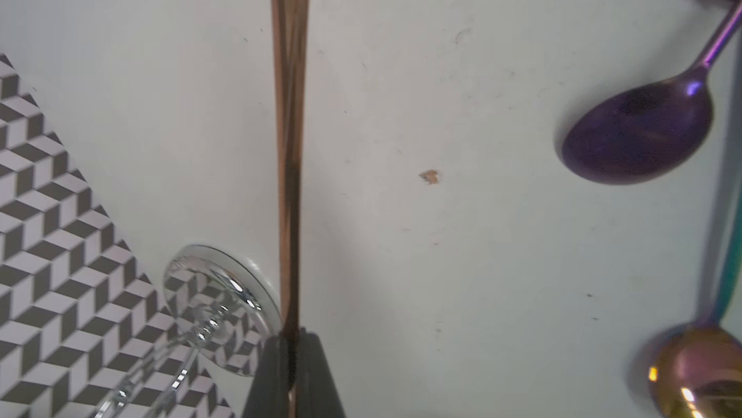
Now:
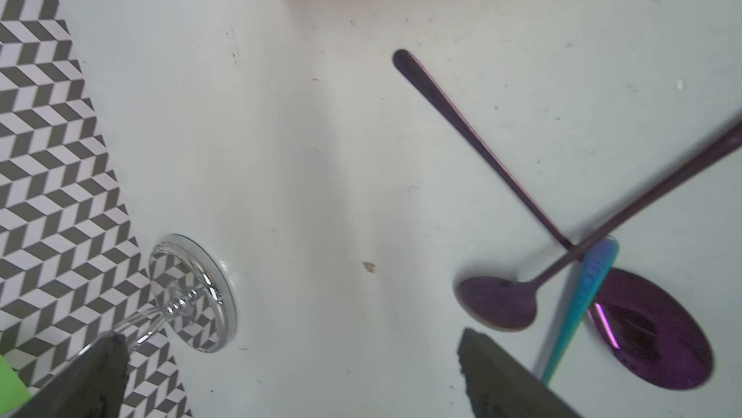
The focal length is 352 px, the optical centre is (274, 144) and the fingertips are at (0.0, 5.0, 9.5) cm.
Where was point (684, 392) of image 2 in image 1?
out of view
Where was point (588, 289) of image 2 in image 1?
out of view
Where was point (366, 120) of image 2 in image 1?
out of view
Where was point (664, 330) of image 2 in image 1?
out of view
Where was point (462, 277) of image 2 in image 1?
[567, 128]
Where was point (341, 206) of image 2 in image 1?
[370, 114]
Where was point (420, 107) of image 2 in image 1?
out of view
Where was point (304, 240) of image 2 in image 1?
[337, 183]
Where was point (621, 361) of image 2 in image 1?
out of view
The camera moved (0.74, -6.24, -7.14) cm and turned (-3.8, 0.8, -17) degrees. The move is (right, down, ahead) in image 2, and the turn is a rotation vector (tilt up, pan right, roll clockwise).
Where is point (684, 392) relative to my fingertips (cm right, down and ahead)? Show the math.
Match in image 1: out of view, so can't triangulate
Depth by eye: about 18.7 cm
Right of the camera: about 22.0 cm
Down from the camera: about 12.4 cm
Offset = (right, down, depth) - fingertips = (22.0, 12.4, 18.7) - (0.0, 5.0, 9.5) = (22.0, 7.4, 9.2) cm
Between the fingers? no
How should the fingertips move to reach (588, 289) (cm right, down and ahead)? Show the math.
Match in image 1: out of view, so can't triangulate
Depth by eye: about 19.3 cm
Right of the camera: about 17.2 cm
Down from the camera: about 7.4 cm
Offset = (right, down, depth) - fingertips = (17.2, 7.4, 19.3) - (0.0, 5.0, 9.5) = (17.2, 2.4, 9.8) cm
Between the fingers? no
